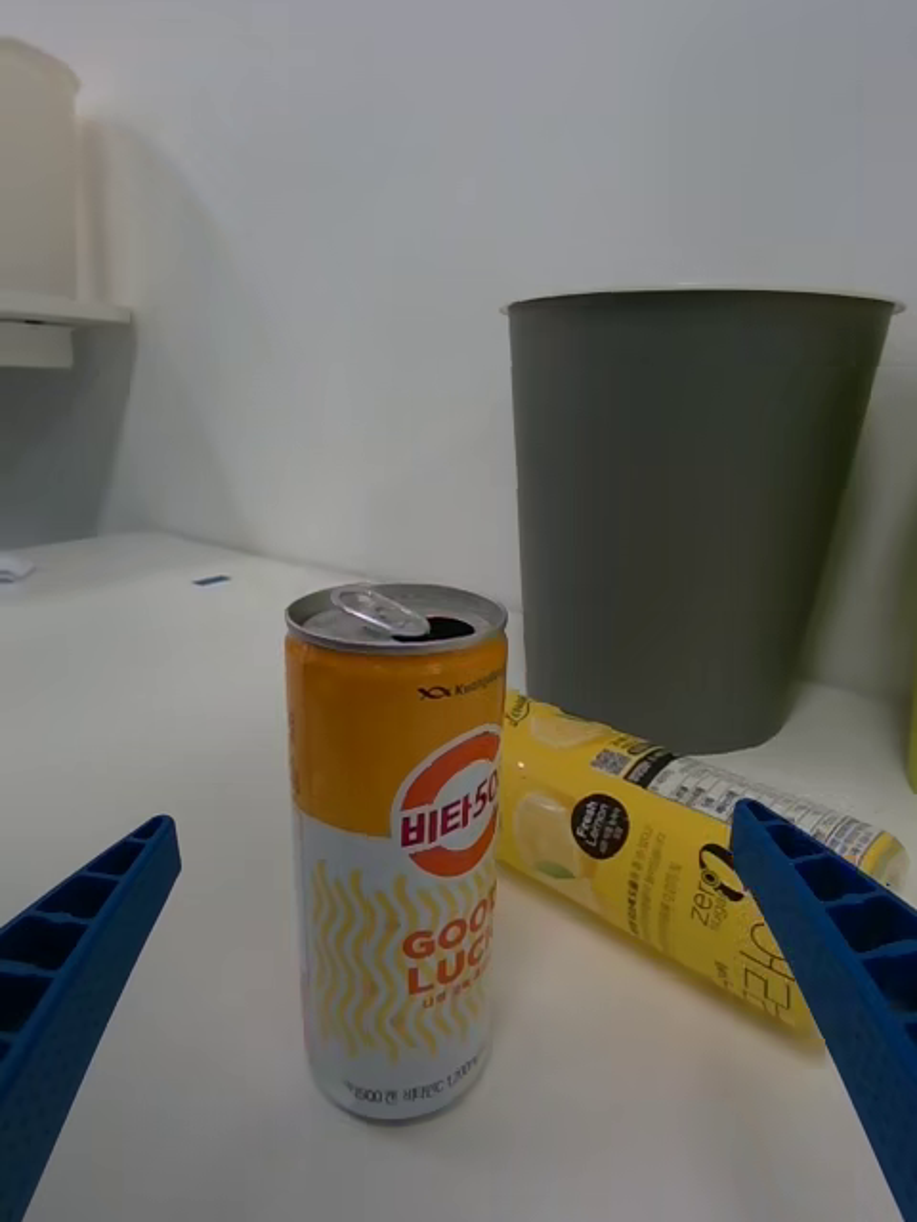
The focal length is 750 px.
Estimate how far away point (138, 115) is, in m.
0.750
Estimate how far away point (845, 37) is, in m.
0.412
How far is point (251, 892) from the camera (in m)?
0.282
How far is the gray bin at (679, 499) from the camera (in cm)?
37.2
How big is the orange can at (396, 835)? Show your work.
Real span ≈ 13.7 cm
Opposite edges: (396, 585), (396, 1117)
Apparent span = 1117 - 585 = 532 px
